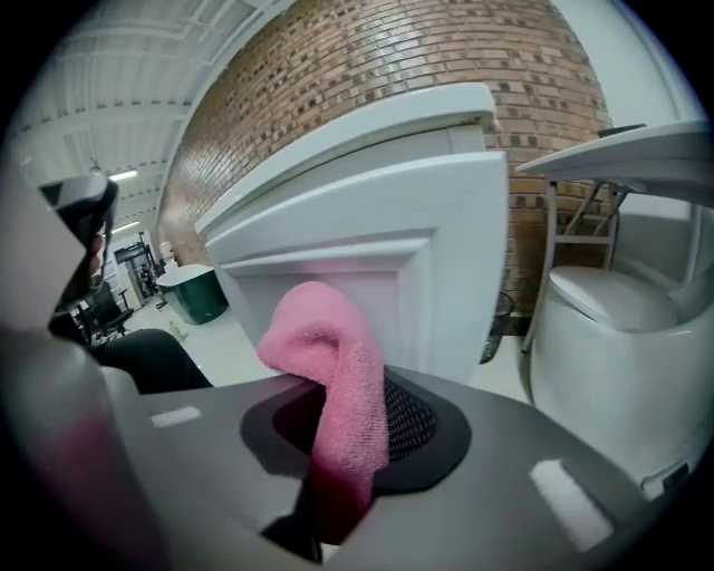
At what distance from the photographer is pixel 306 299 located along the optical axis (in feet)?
0.342

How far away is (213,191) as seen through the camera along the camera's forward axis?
1.224m

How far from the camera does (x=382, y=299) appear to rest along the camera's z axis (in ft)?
0.314

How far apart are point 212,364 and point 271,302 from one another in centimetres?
135.1

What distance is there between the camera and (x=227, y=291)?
0.632 ft

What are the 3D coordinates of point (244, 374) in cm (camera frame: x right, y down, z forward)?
(-69.4, 55.1, 83.1)

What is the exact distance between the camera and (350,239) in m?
0.086

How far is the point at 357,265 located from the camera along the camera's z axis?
0.092 meters

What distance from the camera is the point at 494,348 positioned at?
0.588 meters

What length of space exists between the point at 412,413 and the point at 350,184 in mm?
116

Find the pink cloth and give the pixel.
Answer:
[331,384]

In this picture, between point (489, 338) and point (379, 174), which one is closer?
point (379, 174)

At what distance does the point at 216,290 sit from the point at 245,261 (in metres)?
2.123

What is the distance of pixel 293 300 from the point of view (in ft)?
0.349

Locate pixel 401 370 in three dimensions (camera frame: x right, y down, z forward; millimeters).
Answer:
(25, 53, 93)

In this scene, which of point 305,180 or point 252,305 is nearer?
point 252,305

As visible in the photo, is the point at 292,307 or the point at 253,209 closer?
the point at 292,307

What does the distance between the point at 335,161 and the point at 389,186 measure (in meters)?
0.279
